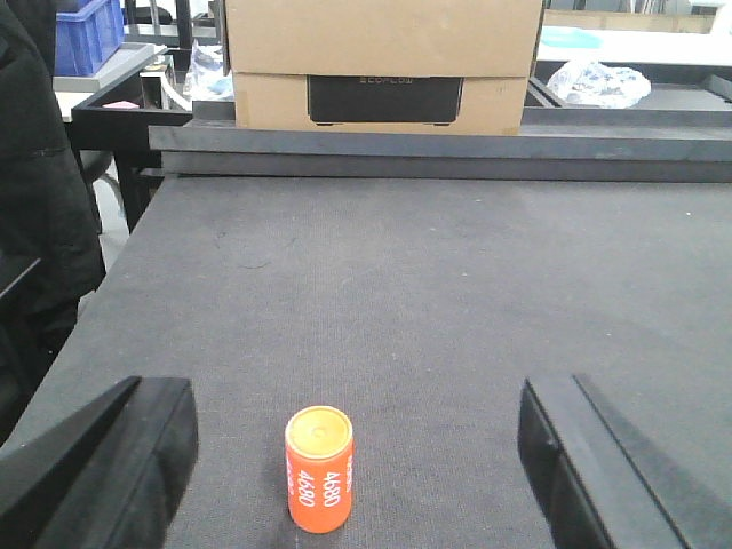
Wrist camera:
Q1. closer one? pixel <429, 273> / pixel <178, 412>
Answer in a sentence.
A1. Weighing pixel <429, 273> against pixel <178, 412> for camera distance, the nearer is pixel <178, 412>.

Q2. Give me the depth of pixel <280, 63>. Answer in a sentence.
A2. Judging by eye, pixel <280, 63> is 81.8 cm from the camera.

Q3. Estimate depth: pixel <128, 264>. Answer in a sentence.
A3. Measured from the camera, pixel <128, 264> is 68.2 cm away.

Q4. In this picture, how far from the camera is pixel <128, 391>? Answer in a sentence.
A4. Judging by eye, pixel <128, 391> is 10.2 cm from the camera.

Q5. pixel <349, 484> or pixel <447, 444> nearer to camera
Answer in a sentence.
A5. Between pixel <349, 484> and pixel <447, 444>, the one closer to the camera is pixel <349, 484>.

